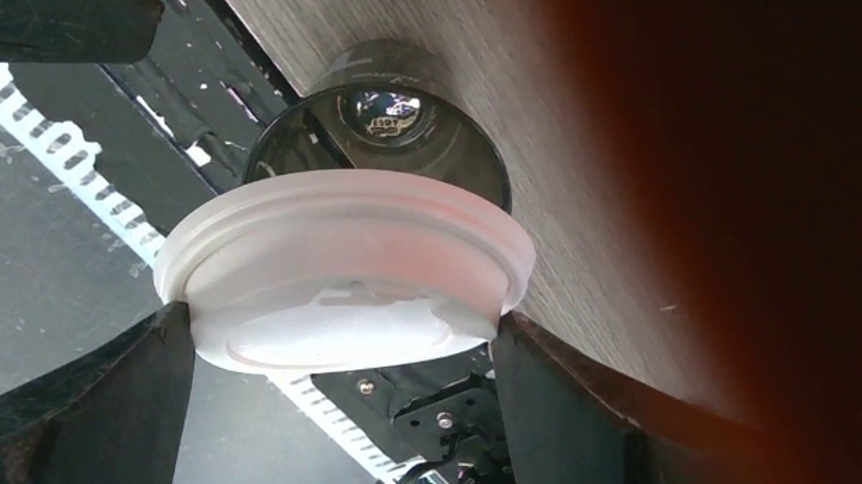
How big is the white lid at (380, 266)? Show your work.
Physical size: about 8.6 cm
Edge pixels: (156, 284), (534, 254)
Size in pixels = sqrt((534 - 156)^2 + (284 - 254)^2) = 379 px
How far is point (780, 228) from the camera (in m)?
0.296
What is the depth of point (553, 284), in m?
0.327
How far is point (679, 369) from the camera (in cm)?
35.6
